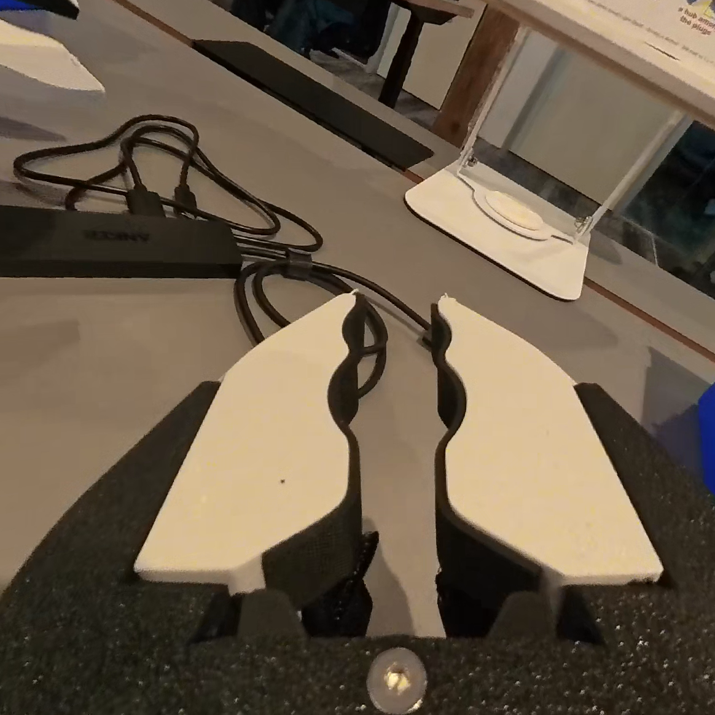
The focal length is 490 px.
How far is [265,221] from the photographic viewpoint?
30.8cm

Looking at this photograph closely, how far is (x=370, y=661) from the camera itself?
2.01 inches

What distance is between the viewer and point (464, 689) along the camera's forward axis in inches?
1.90

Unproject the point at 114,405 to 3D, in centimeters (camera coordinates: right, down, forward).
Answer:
(-8.5, 1.6, 18.4)

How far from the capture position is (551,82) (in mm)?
3245

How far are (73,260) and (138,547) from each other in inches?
7.17

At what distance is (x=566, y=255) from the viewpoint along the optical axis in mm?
448

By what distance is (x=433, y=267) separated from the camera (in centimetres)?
34.4

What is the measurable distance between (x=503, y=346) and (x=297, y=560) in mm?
60

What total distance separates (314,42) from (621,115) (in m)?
2.254

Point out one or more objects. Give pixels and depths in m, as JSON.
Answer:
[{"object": "black USB hub", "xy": [95, 242], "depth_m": 0.224}]

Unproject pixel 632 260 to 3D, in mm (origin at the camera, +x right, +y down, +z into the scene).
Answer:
(308, -109, 521)

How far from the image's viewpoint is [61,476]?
162 mm

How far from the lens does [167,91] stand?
392 mm
